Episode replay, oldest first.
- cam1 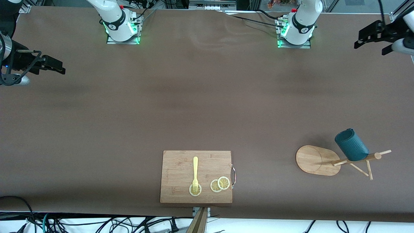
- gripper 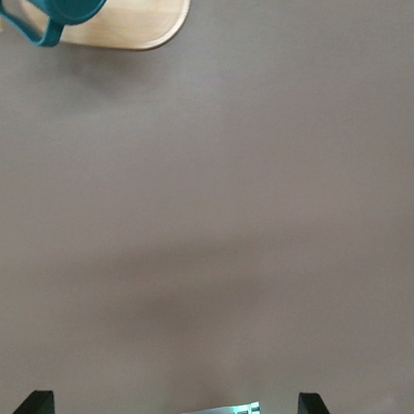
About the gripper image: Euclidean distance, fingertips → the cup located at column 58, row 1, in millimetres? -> That's about 310 mm.
